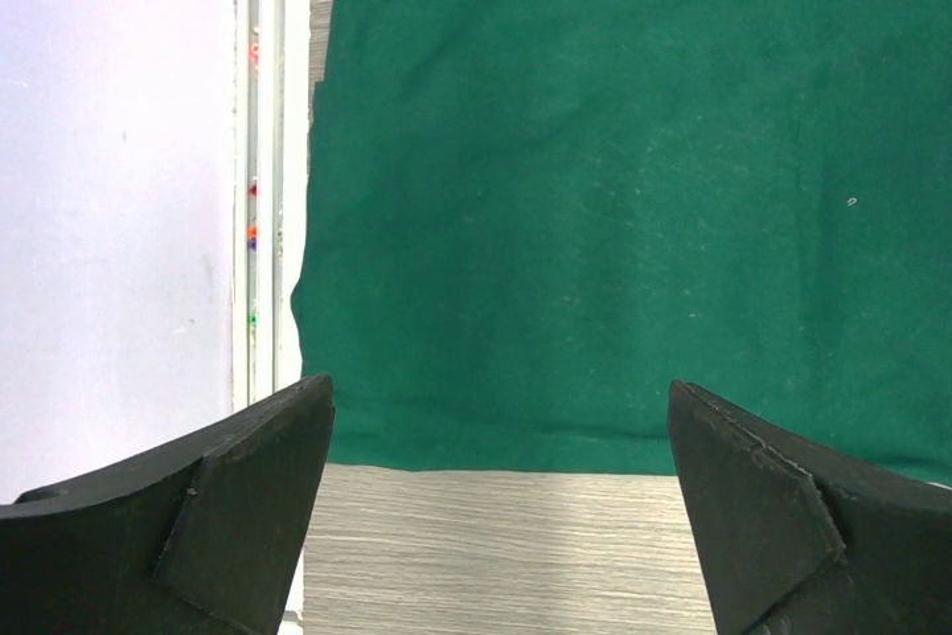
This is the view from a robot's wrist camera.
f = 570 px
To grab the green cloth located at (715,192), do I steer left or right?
right
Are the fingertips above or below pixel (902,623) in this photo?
above
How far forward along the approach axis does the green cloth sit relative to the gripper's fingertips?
17.7 centimeters
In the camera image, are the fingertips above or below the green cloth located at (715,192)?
below
